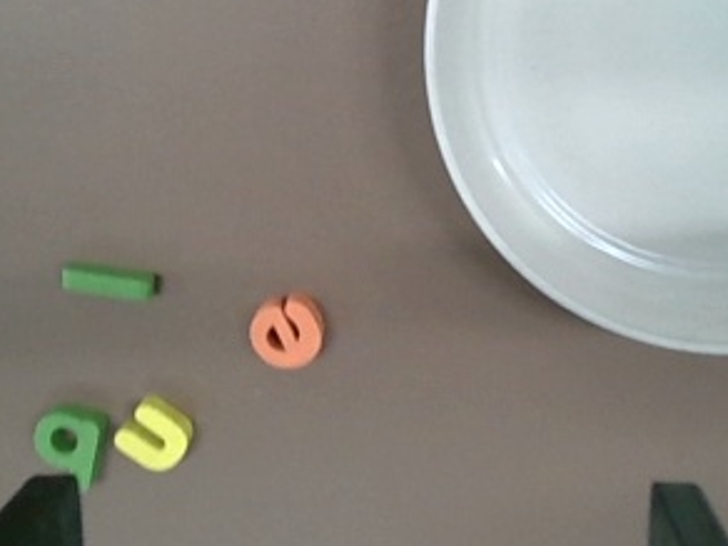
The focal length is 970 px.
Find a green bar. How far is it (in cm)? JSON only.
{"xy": [78, 275], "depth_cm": 34.1}
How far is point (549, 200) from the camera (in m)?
0.32
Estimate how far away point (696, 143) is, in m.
0.32
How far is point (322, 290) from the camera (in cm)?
34.5
